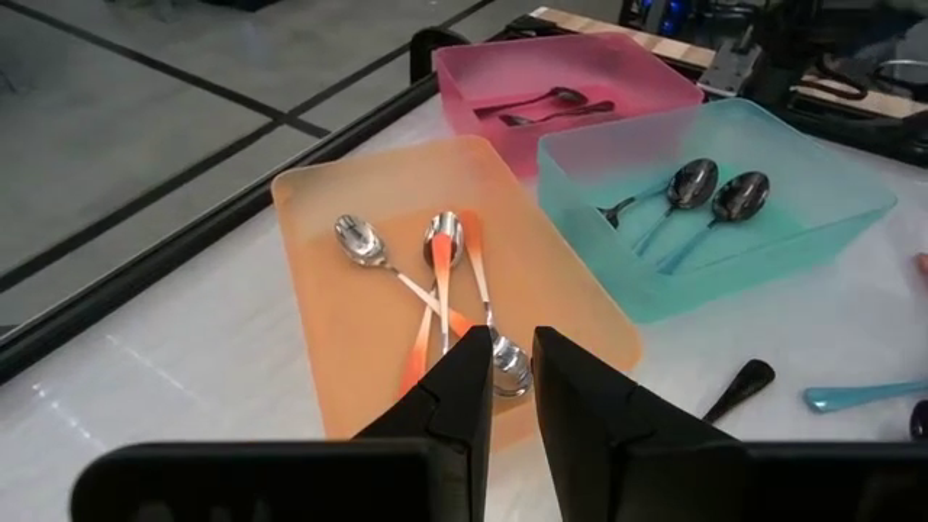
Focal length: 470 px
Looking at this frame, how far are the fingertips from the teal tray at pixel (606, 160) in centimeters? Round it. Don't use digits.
forty centimetres

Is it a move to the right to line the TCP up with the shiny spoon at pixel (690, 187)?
yes

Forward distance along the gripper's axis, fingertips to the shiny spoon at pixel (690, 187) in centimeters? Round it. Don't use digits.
thirty-six centimetres

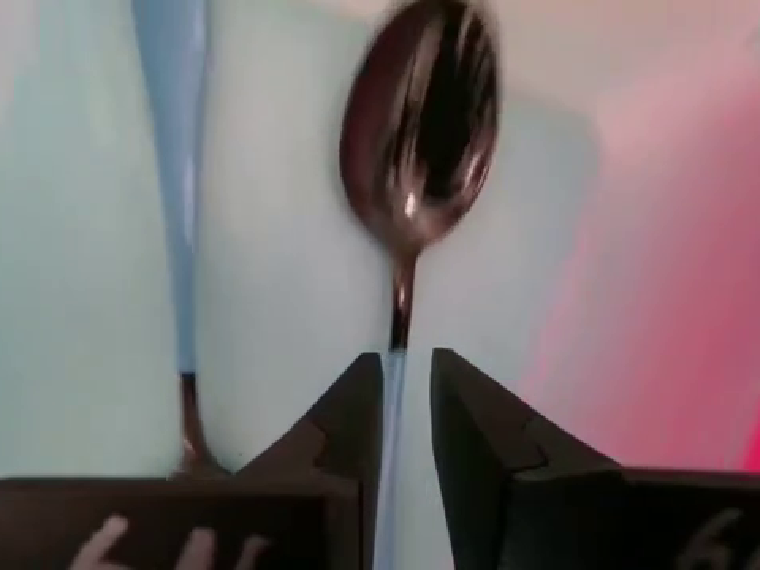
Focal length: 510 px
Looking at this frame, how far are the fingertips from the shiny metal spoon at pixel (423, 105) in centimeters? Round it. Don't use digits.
seven centimetres

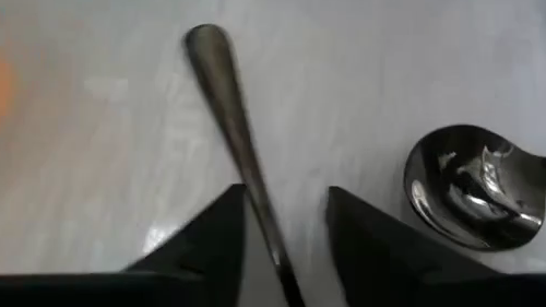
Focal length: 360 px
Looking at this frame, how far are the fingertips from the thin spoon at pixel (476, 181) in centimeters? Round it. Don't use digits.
five centimetres

